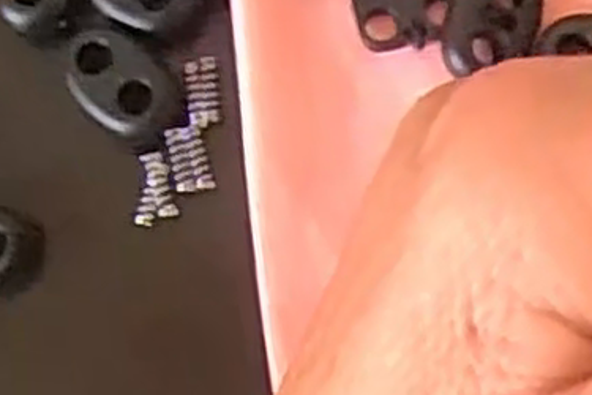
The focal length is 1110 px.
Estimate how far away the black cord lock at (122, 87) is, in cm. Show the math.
Edges: (71, 41), (170, 125)
Actual size: about 2.2 cm
Size in pixels = sqrt((170 - 71)^2 + (125 - 41)^2) = 130 px
Depth = focal length * actual size / size in pixels = 1110 * 2.2 / 130 = 18.8 cm
